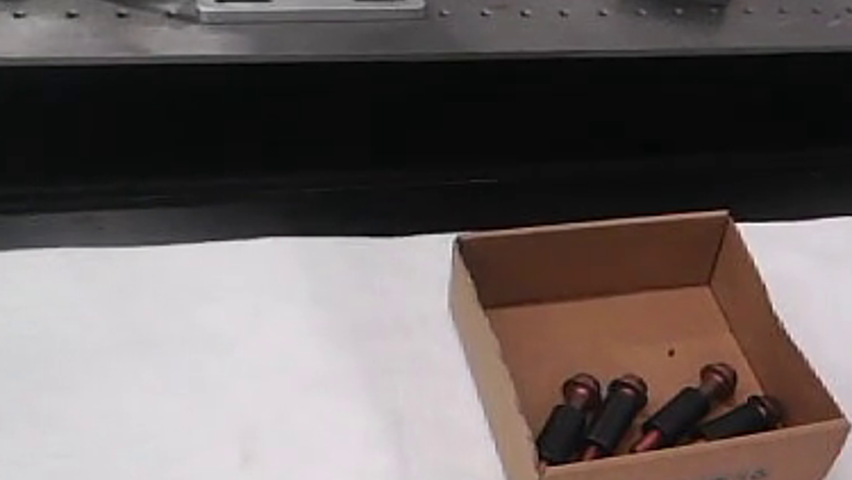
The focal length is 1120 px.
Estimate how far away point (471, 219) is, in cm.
65.8
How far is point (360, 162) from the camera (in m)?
0.677
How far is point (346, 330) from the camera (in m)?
0.563
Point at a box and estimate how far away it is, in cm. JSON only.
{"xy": [657, 299], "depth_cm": 61.1}
